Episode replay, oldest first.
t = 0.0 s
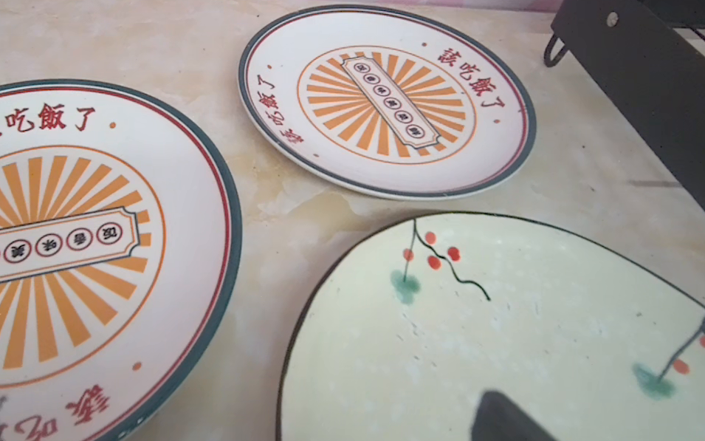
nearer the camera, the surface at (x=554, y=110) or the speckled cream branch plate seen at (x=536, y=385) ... the speckled cream branch plate seen at (x=536, y=385)
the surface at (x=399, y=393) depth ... 8.4 in
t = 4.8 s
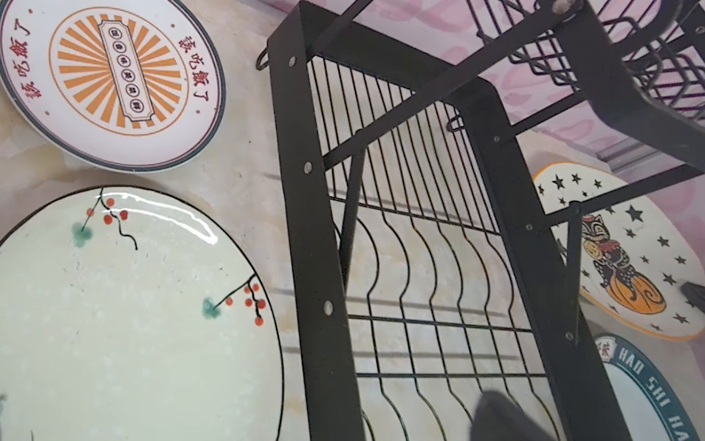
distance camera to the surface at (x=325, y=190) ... 13.8 in
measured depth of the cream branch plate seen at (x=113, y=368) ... 10.9 in
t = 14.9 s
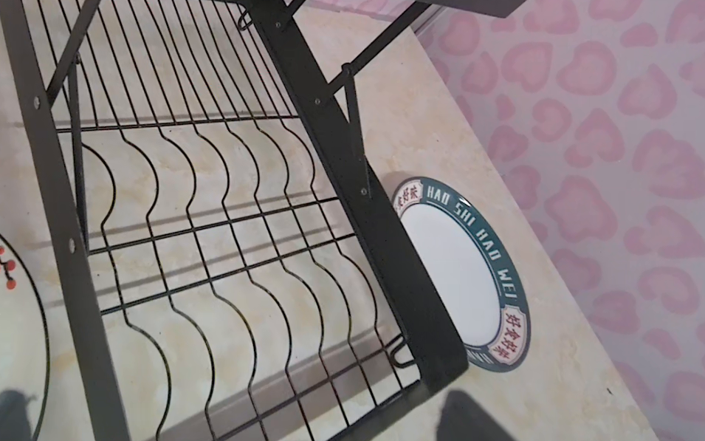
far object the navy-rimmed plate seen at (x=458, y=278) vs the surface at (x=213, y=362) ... the navy-rimmed plate seen at (x=458, y=278)
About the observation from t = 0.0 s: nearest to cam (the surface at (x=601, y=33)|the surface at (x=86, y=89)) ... the surface at (x=86, y=89)
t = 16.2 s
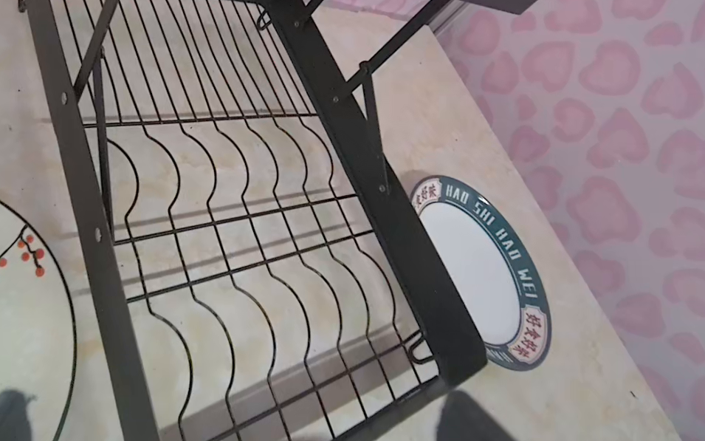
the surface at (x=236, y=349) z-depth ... 14.7 in
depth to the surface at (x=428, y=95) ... 29.6 in
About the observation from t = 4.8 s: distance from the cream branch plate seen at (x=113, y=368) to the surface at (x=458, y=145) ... 17.9 in
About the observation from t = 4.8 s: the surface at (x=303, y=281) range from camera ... 14.1 in
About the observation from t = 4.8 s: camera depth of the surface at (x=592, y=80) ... 9.5 in
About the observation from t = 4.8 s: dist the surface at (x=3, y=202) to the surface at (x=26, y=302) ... 2.4 in
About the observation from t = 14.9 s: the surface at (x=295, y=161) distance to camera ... 19.9 in
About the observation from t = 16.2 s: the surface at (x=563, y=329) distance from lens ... 27.1 in
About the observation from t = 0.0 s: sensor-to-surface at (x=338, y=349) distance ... 8.4 in
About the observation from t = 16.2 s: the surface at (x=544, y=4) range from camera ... 32.0 in
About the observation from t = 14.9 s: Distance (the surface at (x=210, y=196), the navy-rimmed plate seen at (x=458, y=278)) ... 12.3 in
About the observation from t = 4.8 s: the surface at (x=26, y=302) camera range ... 9.8 in
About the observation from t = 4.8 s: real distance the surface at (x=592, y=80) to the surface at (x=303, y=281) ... 8.1 in
